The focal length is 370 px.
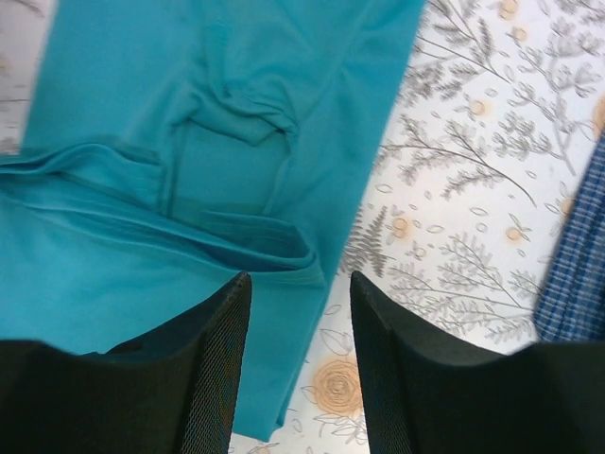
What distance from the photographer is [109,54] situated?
9.89 inches

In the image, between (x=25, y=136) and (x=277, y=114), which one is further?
(x=25, y=136)

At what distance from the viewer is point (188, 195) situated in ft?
0.842

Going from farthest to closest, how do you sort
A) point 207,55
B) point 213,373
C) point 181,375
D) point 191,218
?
point 191,218 → point 207,55 → point 213,373 → point 181,375

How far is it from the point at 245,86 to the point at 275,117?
0.088 feet

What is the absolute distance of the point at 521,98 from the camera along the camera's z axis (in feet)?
0.809

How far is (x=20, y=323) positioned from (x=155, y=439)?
261mm

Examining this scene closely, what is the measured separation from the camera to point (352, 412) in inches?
10.54

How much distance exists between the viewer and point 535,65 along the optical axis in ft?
0.803

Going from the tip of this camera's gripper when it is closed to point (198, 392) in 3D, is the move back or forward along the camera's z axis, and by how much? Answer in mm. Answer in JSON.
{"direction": "back", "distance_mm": 73}

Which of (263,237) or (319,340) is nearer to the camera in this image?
(263,237)

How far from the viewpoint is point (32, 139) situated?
259 millimetres

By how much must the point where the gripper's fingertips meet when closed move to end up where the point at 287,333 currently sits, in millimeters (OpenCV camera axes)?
(-9, 49, 98)

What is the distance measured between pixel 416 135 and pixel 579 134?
0.109 meters

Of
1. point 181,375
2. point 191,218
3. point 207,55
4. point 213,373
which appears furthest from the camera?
point 191,218

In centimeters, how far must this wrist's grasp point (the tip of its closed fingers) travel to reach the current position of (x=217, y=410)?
6.6

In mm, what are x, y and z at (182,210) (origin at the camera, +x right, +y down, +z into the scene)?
(-83, -14, 257)

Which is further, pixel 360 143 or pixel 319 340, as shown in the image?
pixel 319 340

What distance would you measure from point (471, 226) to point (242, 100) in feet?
0.568

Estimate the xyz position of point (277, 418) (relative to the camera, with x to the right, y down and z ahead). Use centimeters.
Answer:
(-1.8, 13.5, 26.6)

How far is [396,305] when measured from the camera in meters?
0.106

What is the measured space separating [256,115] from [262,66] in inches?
1.27

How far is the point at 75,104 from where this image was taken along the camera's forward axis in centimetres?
25.5

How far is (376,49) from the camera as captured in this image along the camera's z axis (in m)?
0.239

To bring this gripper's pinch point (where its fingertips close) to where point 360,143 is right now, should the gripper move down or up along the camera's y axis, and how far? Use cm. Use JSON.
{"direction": "up", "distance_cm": 7.7}

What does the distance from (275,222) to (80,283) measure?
0.465 feet

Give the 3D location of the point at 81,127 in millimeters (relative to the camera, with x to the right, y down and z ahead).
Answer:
(-154, -72, 255)
